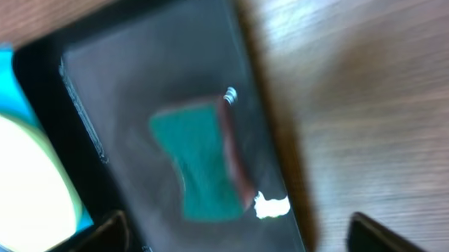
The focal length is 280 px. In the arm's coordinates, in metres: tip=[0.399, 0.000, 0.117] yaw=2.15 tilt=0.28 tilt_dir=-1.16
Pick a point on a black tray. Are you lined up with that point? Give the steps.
Black tray: at (150, 54)
Where the gripper would land: (282, 113)
Error right in the image ≈ -0.105 m
Error up in the image ≈ 0.038 m
Image right, in the arm's axes = (cos(yaw), sin(yaw)) = (cos(2.15), sin(2.15)) = (-0.547, 0.837)
Image up, in the arm's axes = (-sin(yaw), cos(yaw)) = (-0.837, -0.547)
Move = error right × image right + error up × image up = -0.105 × (-0.547, 0.837) + 0.038 × (-0.837, -0.547) = (0.026, -0.109) m
New position = tip + move = (0.399, 0.000) + (0.026, -0.109) = (0.425, -0.109) m
Distance to move = √(0.026² + (-0.109)²) = 0.112 m
Lined up (within 0.02 m)? 0.112 ≥ 0.02, so no
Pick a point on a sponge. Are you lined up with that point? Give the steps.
Sponge: at (190, 126)
Where the gripper would land: (282, 113)
Error right in the image ≈ -0.067 m
Error up in the image ≈ -0.013 m
Image right, in the arm's axes = (cos(yaw), sin(yaw)) = (cos(2.15), sin(2.15)) = (-0.547, 0.837)
Image up, in the arm's axes = (-sin(yaw), cos(yaw)) = (-0.837, -0.547)
Move = error right × image right + error up × image up = -0.067 × (-0.547, 0.837) + (-0.013) × (-0.837, -0.547) = (0.048, -0.049) m
New position = tip + move = (0.399, 0.000) + (0.048, -0.049) = (0.447, -0.049) m
Distance to move = √(0.048² + (-0.049)²) = 0.069 m
Lined up (within 0.02 m)? 0.069 ≥ 0.02, so no
